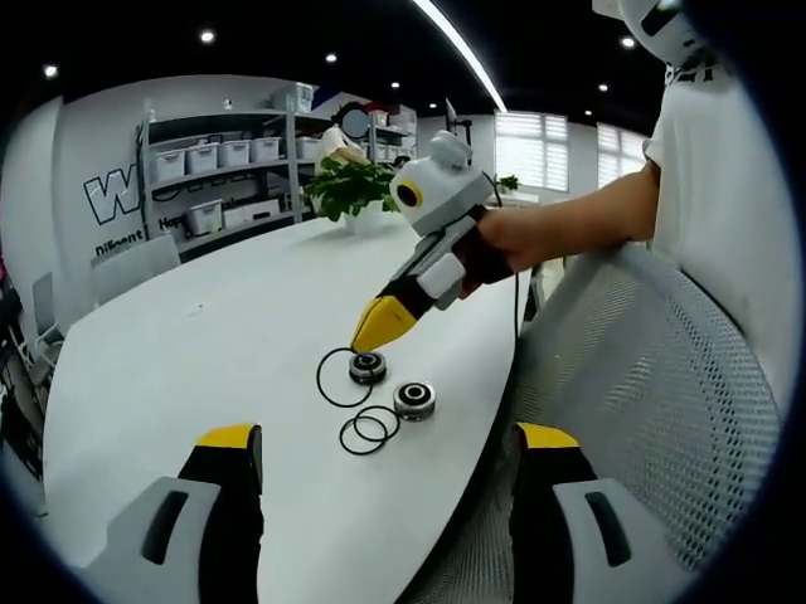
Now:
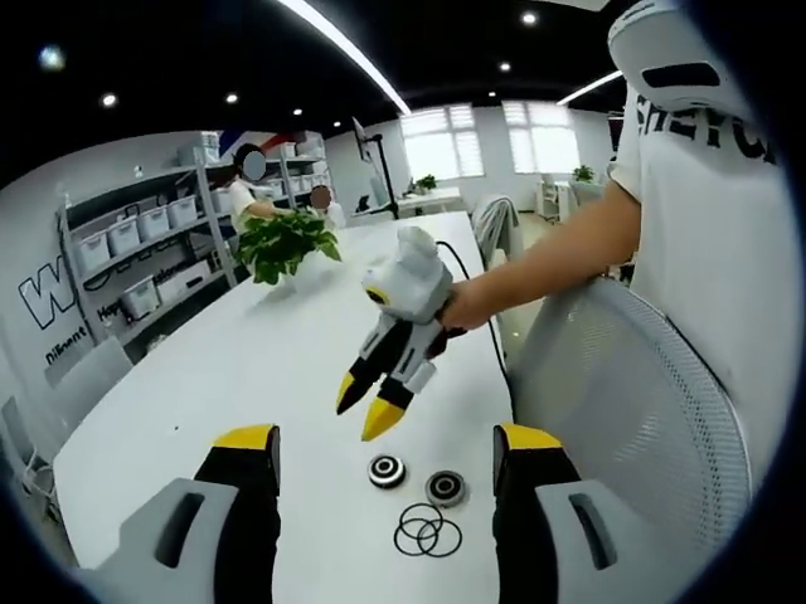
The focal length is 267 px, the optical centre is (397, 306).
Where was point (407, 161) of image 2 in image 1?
[495, 158]
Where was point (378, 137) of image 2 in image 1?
[467, 123]
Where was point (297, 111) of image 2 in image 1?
[395, 84]
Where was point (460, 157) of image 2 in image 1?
[547, 168]
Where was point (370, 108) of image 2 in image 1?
[468, 99]
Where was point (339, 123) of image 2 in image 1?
[435, 105]
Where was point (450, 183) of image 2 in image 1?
[532, 189]
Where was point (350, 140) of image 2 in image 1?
[441, 123]
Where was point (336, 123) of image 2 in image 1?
[432, 105]
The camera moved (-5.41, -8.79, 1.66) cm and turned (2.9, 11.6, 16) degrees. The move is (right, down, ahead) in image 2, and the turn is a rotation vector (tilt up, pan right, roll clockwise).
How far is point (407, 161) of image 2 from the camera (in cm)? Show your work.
Same point in image 1: (495, 158)
Lens distortion: too large to triangulate
Depth ≈ 515.6 cm
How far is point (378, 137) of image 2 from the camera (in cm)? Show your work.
Same point in image 1: (467, 123)
Lens distortion: too large to triangulate
Depth ≈ 183.5 cm
